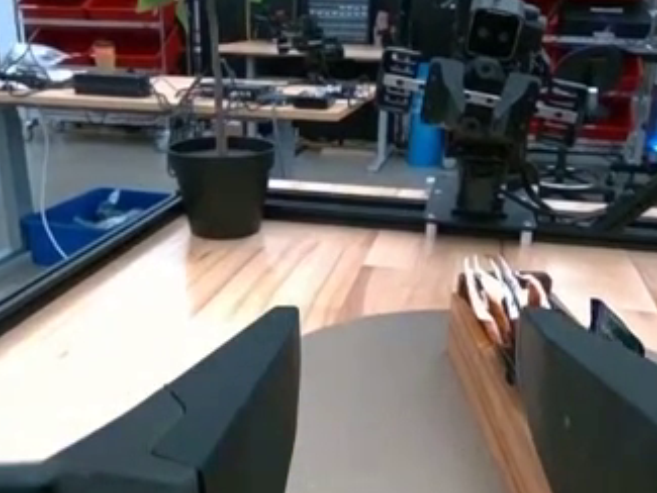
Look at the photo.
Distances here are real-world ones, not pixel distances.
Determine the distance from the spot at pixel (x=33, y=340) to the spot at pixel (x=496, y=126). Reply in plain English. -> From the spot at pixel (x=33, y=340) to the spot at pixel (x=496, y=126) it is 39.7 centimetres.
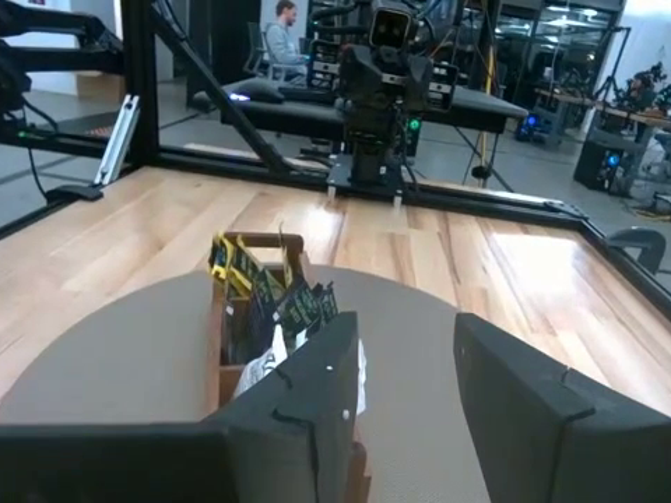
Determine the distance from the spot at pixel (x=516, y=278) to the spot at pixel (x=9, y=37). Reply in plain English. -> From the spot at pixel (x=516, y=278) to the spot at pixel (x=9, y=37) it is 80.3 centimetres.
